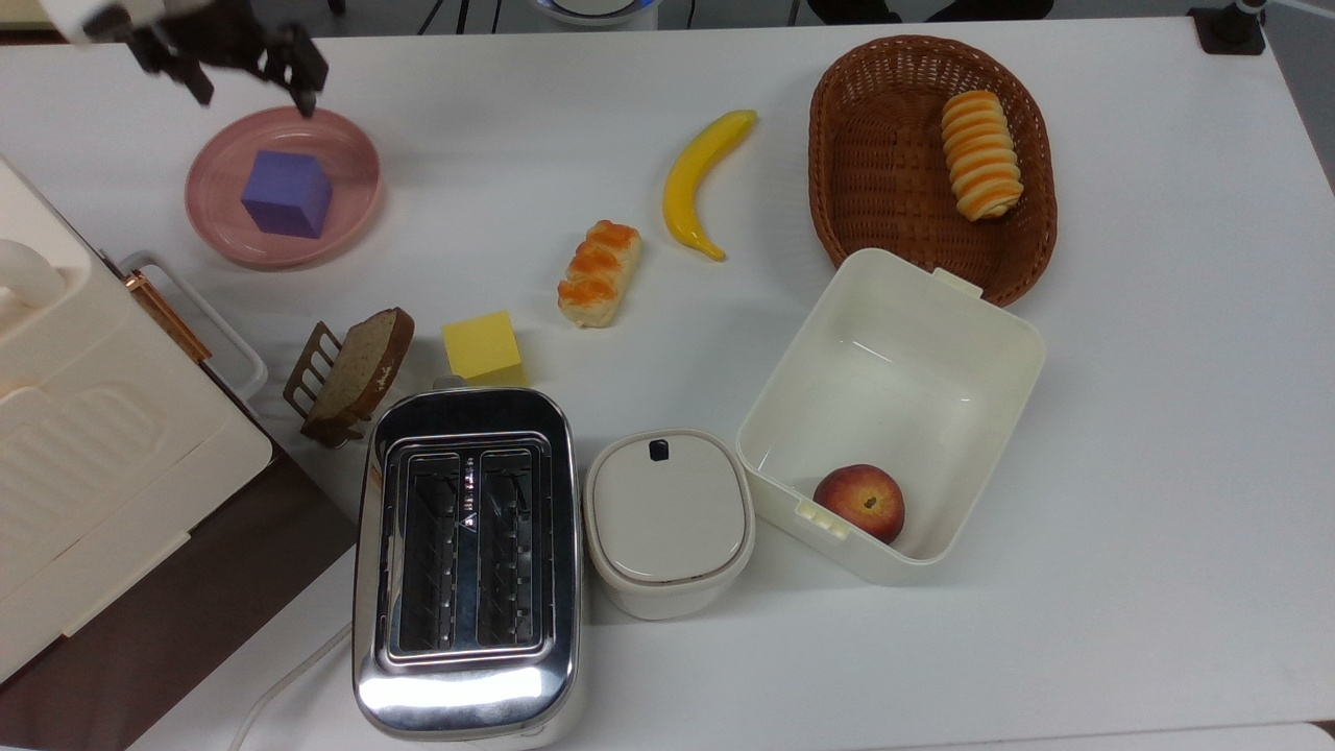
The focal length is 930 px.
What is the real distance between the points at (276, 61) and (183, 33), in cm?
9.0
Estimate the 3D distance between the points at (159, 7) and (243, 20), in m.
0.07
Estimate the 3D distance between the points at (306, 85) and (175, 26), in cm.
11.1
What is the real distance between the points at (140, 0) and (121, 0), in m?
0.01
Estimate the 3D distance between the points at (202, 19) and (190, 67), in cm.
9.6
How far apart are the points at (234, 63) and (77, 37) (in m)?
0.12
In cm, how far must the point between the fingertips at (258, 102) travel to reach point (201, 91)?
4.5
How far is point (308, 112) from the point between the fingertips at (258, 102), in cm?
5.0
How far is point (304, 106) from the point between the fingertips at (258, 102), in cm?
5.1
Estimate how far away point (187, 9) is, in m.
0.66
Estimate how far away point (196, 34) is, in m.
0.68
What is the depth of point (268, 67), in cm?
76.2
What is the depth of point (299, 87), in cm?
77.7
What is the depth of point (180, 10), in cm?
66.2
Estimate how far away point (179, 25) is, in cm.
67.0
